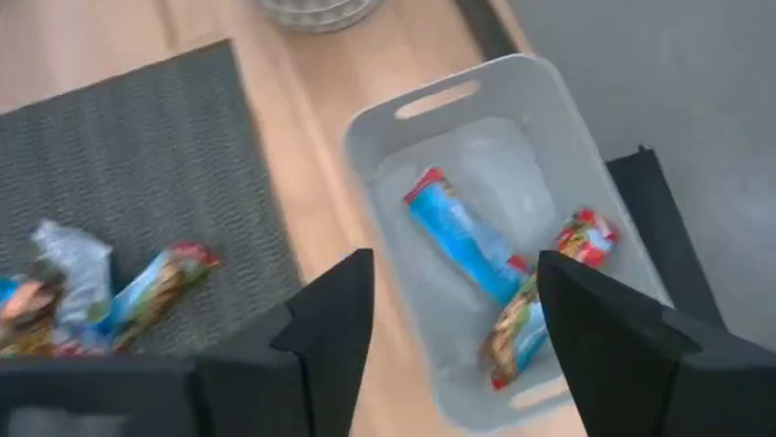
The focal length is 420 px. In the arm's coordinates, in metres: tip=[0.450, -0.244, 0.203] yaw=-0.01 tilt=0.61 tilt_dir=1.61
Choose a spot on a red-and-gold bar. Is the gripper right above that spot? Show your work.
Red-and-gold bar: pixel (544, 309)
Where the gripper would land: (436, 297)
Offset right in the image ≈ 0.022 m
Offset up in the image ≈ -0.010 m
Image right, in the arm's axes = (cos(yaw), sin(yaw)) = (cos(-0.01), sin(-0.01)) = (1.000, -0.010)
Image up, in the arm's axes = (-sin(yaw), cos(yaw)) = (0.010, 1.000)
Move = offset right · image right + offset up · image up = 0.022 · (1.000, -0.010) + (-0.010) · (0.010, 1.000) = (0.022, -0.010) m
Goal = tip + move = (0.450, -0.244) + (0.022, -0.010) = (0.472, -0.254) m
Length of the move = √(0.022² + (-0.010)²) = 0.024 m
Lined up (within 0.02 m)? 0.024 ≥ 0.02, so no
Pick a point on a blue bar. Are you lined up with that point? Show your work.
Blue bar: pixel (463, 240)
Where the gripper would land: (436, 297)
Offset right in the image ≈ 0.019 m
Offset up in the image ≈ 0.037 m
Image right, in the arm's axes = (cos(yaw), sin(yaw)) = (cos(-0.01), sin(-0.01)) = (1.000, -0.010)
Image up, in the arm's axes = (-sin(yaw), cos(yaw)) = (0.010, 1.000)
Move = offset right · image right + offset up · image up = 0.019 · (1.000, -0.010) + 0.037 · (0.010, 1.000) = (0.019, 0.037) m
Goal = tip + move = (0.450, -0.244) + (0.019, 0.037) = (0.469, -0.207) m
Length of the move = √(0.019² + 0.037²) = 0.042 m
Lined up (within 0.02 m)? 0.042 ≥ 0.02, so no
